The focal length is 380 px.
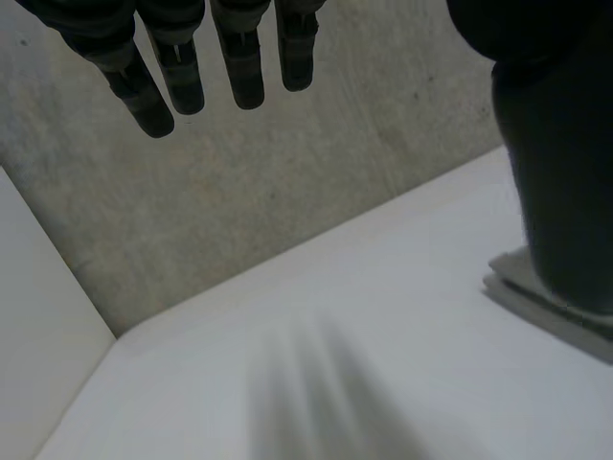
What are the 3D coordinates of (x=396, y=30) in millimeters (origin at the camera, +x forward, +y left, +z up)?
(633, -150, 344)

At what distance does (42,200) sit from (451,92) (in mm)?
708

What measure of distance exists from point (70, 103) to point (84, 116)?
1.03 inches

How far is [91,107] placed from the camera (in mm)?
568

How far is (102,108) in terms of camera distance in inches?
22.46

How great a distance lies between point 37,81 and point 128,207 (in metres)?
0.218

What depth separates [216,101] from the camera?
1.974 feet

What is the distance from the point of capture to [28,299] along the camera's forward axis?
48.4cm

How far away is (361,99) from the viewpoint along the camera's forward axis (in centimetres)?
64.6

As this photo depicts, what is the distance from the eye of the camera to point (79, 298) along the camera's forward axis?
23.50 inches

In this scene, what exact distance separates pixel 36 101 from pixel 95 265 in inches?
10.35

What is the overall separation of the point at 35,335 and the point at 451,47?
773mm

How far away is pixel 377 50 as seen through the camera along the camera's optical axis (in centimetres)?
63.4

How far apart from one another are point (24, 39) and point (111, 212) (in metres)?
0.268

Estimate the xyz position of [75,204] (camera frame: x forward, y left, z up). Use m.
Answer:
(0.590, 0.367, 0.045)

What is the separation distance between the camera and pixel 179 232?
24.90 inches

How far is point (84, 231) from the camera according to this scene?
0.601 metres

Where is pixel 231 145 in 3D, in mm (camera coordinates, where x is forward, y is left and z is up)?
(620, 125, 145)
